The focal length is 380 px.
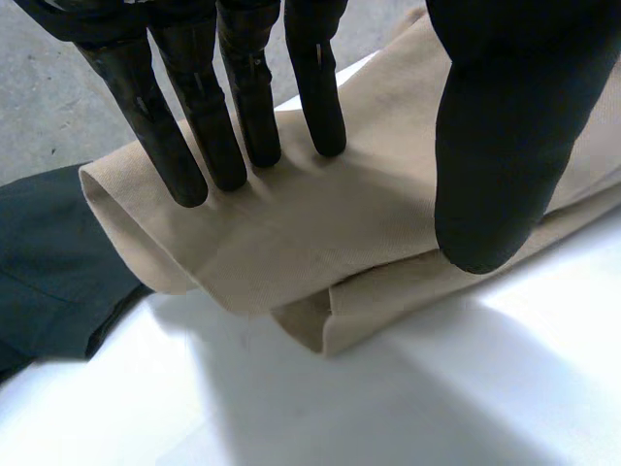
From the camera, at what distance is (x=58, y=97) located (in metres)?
0.528

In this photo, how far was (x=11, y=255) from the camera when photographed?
236 millimetres

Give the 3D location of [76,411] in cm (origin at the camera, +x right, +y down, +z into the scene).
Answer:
(-10.9, 8.1, 17.5)

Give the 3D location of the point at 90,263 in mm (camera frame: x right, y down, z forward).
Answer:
(-144, 18, 246)

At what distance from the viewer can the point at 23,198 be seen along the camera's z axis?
259 millimetres

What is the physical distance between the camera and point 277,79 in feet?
2.217

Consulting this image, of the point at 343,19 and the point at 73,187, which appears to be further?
the point at 343,19

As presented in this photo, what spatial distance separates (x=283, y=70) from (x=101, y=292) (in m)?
0.561

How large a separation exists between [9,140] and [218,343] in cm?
52.7

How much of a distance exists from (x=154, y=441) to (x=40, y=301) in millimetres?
135

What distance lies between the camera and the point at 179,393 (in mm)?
163

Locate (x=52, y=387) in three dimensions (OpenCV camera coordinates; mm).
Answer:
(-133, 78, 194)

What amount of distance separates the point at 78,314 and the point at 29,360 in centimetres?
3.5

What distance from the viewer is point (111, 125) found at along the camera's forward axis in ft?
1.860

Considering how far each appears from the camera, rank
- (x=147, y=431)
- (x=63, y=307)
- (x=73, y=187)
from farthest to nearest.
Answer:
(x=73, y=187)
(x=63, y=307)
(x=147, y=431)

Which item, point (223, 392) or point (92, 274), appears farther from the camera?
point (92, 274)

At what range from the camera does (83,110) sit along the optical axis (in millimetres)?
546

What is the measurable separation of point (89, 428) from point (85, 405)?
1.6 cm

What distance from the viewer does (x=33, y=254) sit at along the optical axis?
24.1 centimetres

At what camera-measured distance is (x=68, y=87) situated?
0.531 metres

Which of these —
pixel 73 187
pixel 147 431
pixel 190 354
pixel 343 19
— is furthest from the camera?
pixel 343 19

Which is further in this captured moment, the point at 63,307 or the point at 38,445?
the point at 63,307
